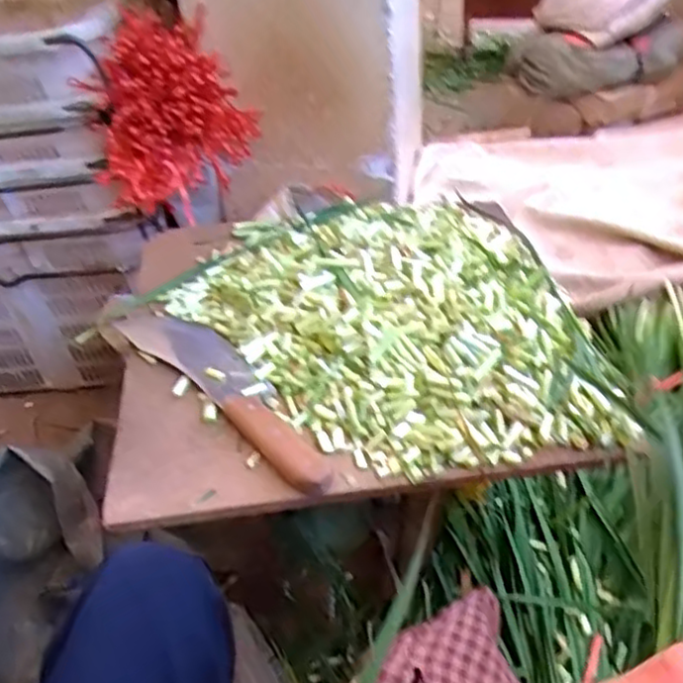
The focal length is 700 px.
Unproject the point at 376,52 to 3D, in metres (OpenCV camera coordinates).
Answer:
(0.047, -0.383, 0.926)

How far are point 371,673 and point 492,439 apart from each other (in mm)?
211

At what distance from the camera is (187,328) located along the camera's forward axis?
2.394 ft

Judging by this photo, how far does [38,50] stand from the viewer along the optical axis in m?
0.835

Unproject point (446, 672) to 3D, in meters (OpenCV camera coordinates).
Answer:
(0.071, 0.224, 0.470)

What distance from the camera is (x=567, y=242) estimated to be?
3.657ft

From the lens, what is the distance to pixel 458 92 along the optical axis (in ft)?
7.723

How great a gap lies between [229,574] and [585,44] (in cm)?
158.3

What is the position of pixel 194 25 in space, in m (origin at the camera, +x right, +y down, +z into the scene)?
(-0.195, -0.419, 0.923)

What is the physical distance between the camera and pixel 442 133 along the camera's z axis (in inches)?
80.05

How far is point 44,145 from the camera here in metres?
0.914

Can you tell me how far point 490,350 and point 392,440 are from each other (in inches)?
5.00

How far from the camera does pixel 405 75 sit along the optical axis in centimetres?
144.1

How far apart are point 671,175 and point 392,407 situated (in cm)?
107.5

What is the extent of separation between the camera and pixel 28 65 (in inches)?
33.76

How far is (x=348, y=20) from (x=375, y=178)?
0.219 meters

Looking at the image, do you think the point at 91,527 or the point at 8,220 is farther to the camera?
the point at 8,220

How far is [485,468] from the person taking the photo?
57.1 centimetres

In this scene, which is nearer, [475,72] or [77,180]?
[77,180]

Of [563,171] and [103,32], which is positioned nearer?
[103,32]

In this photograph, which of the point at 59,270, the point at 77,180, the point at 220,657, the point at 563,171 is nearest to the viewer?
the point at 220,657

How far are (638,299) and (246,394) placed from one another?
61.9 centimetres

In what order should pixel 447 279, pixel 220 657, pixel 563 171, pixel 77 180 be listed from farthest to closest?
pixel 563 171, pixel 77 180, pixel 447 279, pixel 220 657
